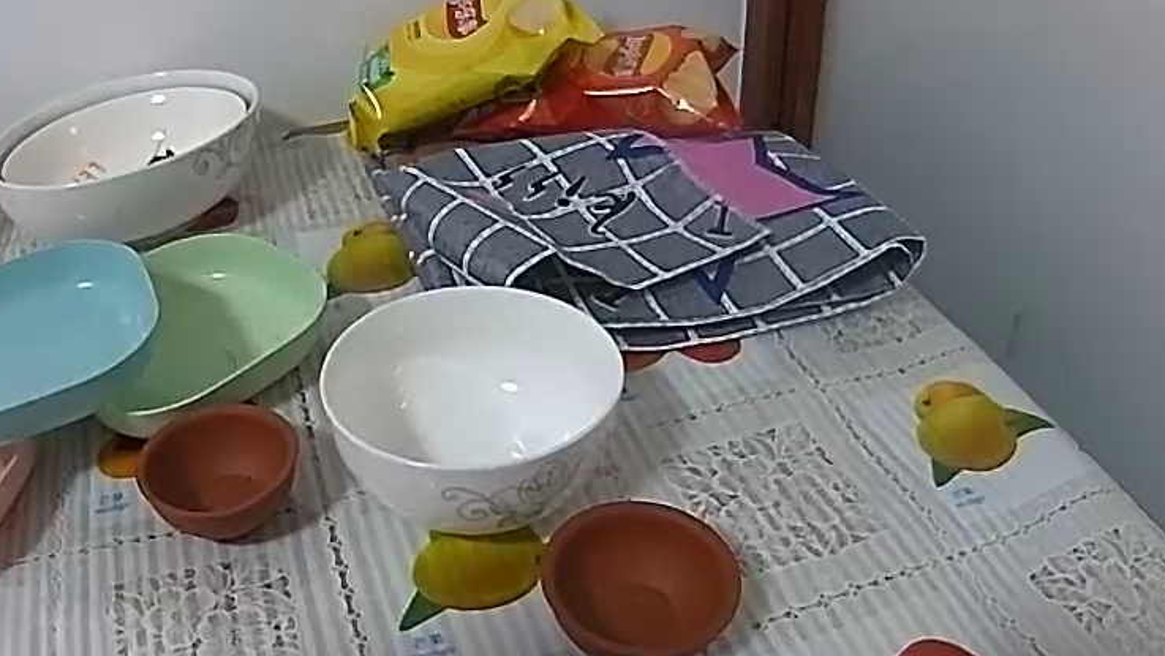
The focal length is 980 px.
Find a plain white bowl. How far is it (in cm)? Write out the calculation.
Location: (467, 407)
Endpoints: (322, 401), (609, 417)
Span in pixels = sqrt((609 - 322)^2 + (417 - 401)^2) = 287 px
Physical span: about 11.8 cm
Distance from the camera = focal length * physical span / span in pixels = 980 * 11.8 / 287 = 40.3 cm
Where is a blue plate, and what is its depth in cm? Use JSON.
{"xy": [29, 343], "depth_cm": 44.6}
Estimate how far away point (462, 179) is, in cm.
56.6
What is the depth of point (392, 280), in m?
0.556
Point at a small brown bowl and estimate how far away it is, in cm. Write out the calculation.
Location: (642, 585)
Endpoints: (542, 584), (740, 584)
Span in pixels = 740 - 542 = 198 px
Physical span: about 7.3 cm
Distance from the camera = focal length * physical span / span in pixels = 980 * 7.3 / 198 = 36.1 cm
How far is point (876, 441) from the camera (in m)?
0.455
